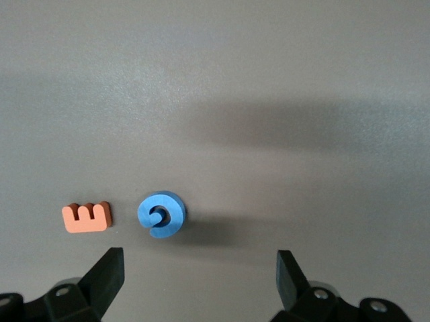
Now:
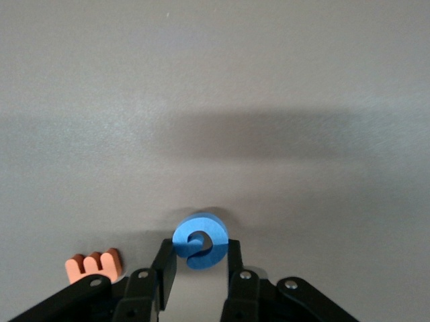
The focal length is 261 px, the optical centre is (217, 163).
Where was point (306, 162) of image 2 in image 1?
[290, 141]
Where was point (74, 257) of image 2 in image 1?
[70, 205]
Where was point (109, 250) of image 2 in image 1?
[101, 202]
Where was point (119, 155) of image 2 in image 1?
[116, 117]
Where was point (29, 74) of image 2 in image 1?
[38, 31]
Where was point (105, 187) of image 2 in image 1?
[101, 145]
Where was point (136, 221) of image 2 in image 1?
[128, 179]
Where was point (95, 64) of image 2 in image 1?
[100, 27]
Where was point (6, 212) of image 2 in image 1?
[13, 159]
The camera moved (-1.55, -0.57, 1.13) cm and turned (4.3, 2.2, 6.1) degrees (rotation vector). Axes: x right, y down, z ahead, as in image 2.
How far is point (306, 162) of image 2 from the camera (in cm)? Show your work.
In image 1: (290, 141)
Lens distortion: small
Without the rotation = (290, 141) rotated by (-4.3, -2.2, -6.1) degrees = (277, 154)
Disparity in x = 277 − 306 = -29 px
Pixels from centre = 277 − 217 = 60 px
Depth = (focal length × move right − pixels from centre × move ahead) / disparity = (261 × (-1.55) − 60 × 1.13) / (-29) = (-404.55 − 67.8) / (-29) = -472.35 / (-29) = 16.3 cm
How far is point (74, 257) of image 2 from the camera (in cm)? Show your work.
In image 1: (70, 205)
Lens distortion: small
Without the rotation = (70, 205) rotated by (-4.3, -2.2, -6.1) degrees = (60, 243)
Disparity in x = 60 − 74 = -14 px
Pixels from centre = 60 − 217 = -157 px
Depth = (focal length × move right − pixels from centre × move ahead) / disparity = (261 × (-1.55) − (-157) × 1.13) / (-14) = (-404.55 − (-177.41)) / (-14) = -227.14 / (-14) = 16.2 cm
